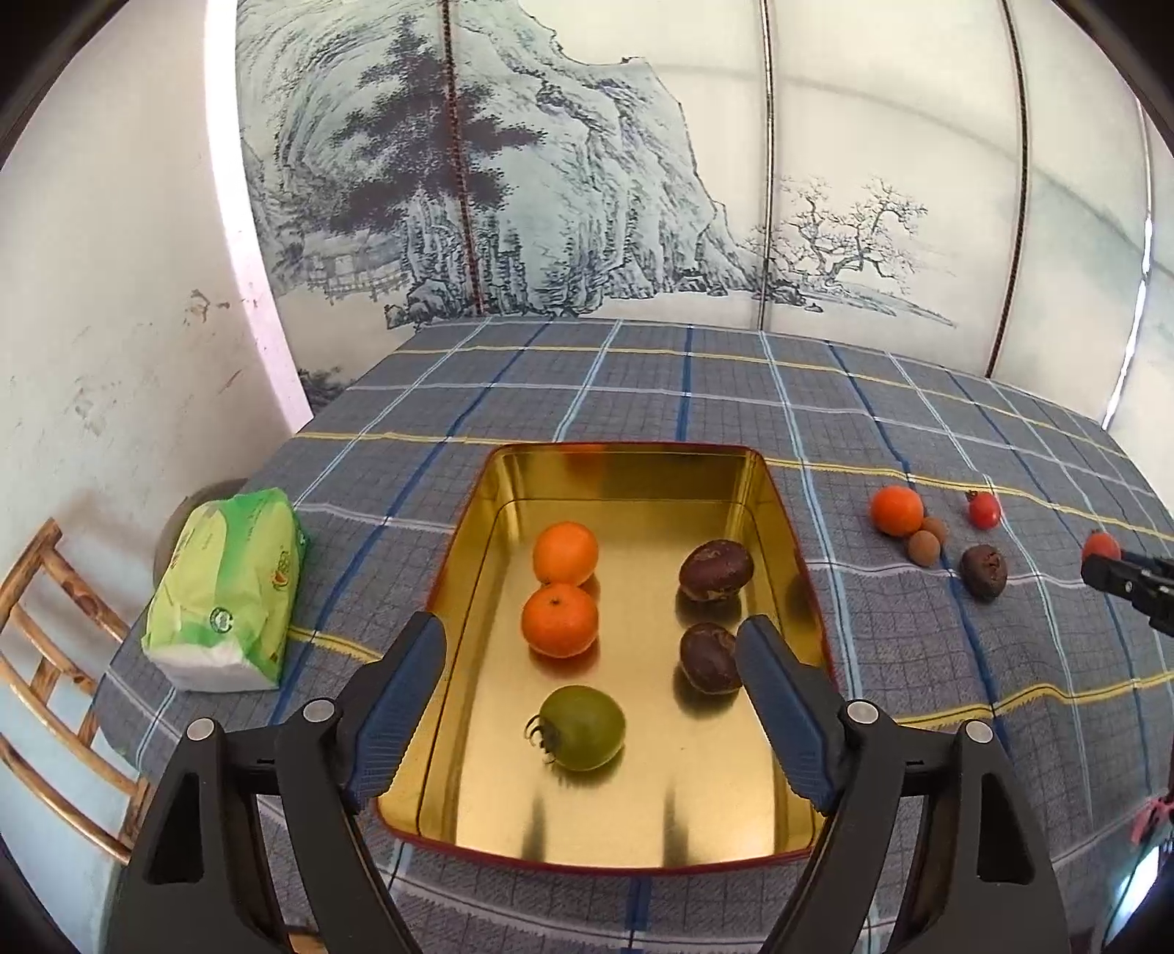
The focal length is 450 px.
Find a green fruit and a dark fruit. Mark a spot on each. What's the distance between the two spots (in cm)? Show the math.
Green fruit: at (577, 726), depth: about 16.5 cm
Dark fruit: at (719, 568), depth: about 23.0 cm
Difference across the image: about 9.2 cm
Depth difference = 23.0 - 16.5 = 6.5 cm
Total distance = sqrt(difference across the image^2 + depth difference^2) = sqrt(9.2^2 + 6.5^2) = 11.3 cm
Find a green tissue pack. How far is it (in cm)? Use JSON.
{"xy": [218, 617], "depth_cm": 18.9}
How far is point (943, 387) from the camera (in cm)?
46.8
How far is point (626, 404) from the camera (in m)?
0.43
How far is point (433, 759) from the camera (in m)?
0.18
